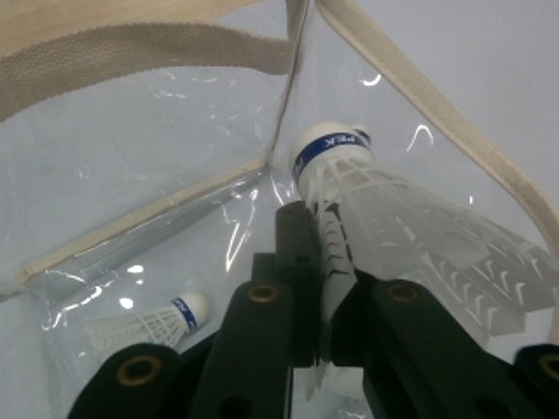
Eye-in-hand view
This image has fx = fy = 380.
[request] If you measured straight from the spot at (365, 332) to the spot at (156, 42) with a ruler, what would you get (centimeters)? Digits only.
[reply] 14.7
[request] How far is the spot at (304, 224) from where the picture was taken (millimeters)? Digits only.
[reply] 103
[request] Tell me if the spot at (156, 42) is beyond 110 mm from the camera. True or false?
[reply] true
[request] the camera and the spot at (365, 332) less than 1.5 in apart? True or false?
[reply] false
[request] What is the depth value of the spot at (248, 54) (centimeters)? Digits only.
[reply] 17.1
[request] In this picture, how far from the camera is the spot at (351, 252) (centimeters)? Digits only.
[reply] 9.2
